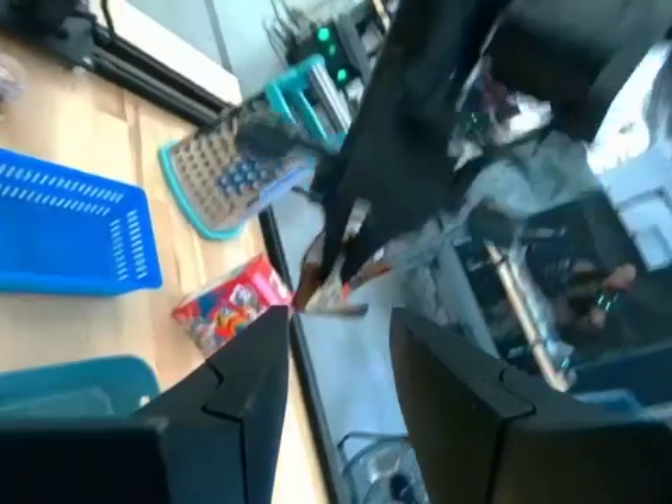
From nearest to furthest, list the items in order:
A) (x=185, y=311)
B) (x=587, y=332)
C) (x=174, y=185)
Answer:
(x=185, y=311) < (x=174, y=185) < (x=587, y=332)

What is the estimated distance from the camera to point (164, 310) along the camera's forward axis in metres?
0.50

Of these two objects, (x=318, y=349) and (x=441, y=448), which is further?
(x=318, y=349)

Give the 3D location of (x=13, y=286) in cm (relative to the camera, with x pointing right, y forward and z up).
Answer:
(-25.4, 33.8, -2.7)

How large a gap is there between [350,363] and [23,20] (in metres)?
2.27

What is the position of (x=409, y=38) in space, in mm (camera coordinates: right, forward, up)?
(38, 238, 111)

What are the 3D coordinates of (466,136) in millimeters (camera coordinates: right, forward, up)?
(70, 250, 62)

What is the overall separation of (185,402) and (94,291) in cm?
40.1

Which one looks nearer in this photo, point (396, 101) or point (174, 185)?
point (396, 101)

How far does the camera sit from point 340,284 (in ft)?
1.02

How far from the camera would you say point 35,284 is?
1.133 feet

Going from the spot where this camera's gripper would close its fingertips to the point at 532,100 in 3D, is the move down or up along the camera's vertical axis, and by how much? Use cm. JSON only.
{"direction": "up", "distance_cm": 9.0}

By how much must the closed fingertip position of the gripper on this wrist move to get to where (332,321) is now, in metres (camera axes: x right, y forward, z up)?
(-0.026, 2.440, -0.368)

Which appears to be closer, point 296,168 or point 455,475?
point 455,475

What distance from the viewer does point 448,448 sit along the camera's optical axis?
7.7 centimetres

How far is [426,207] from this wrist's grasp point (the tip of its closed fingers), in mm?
128

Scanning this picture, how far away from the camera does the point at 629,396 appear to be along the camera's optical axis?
314.4 cm

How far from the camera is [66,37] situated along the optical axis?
1.651ft

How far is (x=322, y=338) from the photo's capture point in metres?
2.39

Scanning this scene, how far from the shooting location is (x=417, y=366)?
88 mm

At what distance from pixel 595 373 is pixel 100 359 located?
3572 millimetres

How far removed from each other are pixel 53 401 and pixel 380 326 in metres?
2.76

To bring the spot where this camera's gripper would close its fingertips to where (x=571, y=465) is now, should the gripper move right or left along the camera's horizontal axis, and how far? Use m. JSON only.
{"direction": "right", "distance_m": 0.022}

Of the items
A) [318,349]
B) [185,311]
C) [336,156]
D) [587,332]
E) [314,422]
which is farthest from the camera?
[587,332]

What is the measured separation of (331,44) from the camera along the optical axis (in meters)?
3.56

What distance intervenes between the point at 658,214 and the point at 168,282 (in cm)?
378.5

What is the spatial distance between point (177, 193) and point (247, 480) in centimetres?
56.8
